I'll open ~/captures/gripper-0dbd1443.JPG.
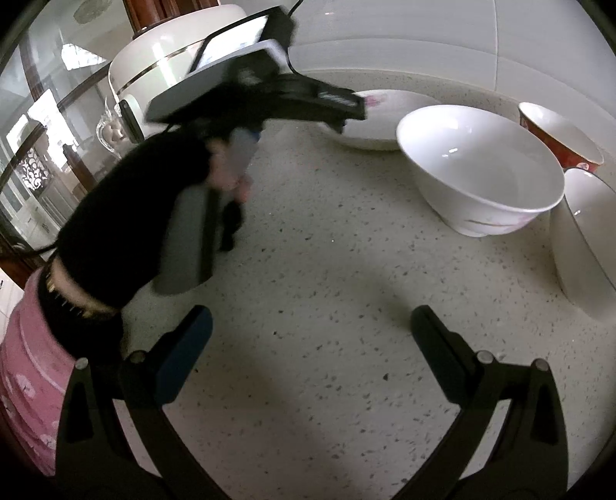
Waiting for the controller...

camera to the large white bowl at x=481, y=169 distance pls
136 mm
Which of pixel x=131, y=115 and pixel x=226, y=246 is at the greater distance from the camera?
pixel x=131, y=115
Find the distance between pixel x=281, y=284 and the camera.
141 mm
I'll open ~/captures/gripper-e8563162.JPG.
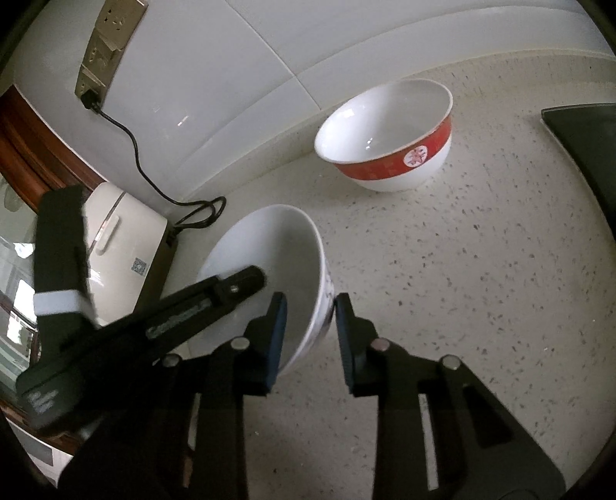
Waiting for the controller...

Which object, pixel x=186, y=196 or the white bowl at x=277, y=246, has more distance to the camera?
pixel x=186, y=196
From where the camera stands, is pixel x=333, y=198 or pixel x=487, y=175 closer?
pixel x=487, y=175
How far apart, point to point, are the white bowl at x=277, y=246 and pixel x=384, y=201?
88 mm
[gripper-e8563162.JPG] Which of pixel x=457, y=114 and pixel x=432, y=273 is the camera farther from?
pixel x=457, y=114
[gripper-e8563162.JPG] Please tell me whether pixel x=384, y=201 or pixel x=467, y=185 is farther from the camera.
pixel x=384, y=201
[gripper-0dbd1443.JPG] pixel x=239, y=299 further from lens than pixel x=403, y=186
no
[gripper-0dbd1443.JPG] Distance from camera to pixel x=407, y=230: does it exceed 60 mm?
yes
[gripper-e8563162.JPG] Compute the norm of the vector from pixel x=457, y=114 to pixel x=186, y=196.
483 mm
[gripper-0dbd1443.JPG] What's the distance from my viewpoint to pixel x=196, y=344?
86 mm
